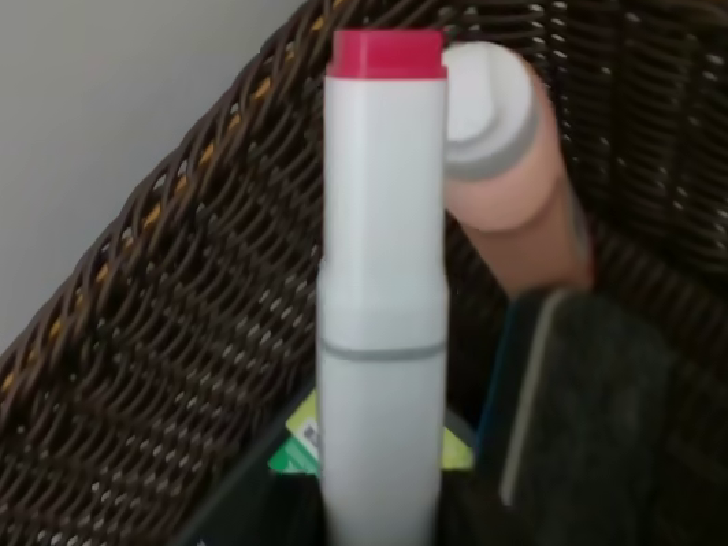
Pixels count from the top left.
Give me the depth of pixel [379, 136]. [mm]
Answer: 93 millimeters, roughly.
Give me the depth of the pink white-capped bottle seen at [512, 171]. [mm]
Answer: 185 millimeters, roughly.
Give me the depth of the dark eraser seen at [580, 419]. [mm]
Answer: 217 millimeters, roughly.
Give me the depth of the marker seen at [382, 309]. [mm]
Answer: 99 millimeters, roughly.
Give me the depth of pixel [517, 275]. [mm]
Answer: 225 millimeters, roughly.
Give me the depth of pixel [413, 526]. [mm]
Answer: 107 millimeters, roughly.
